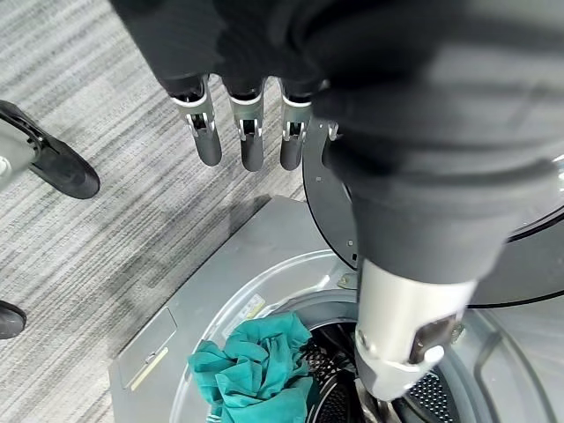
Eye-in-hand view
Tell me the distance between the camera and pixel 36,353. [centimeters]
52.6 centimetres
How far is pixel 105,252 from me, looking through this camera (centimeters)?
55.1 centimetres
Looking at this photo, what's the depth of pixel 180,291 (centimeters)?
63.9 centimetres
Am I right that pixel 192,126 is closer to the camera than pixel 123,16, or not? Reply YES or NO.
NO
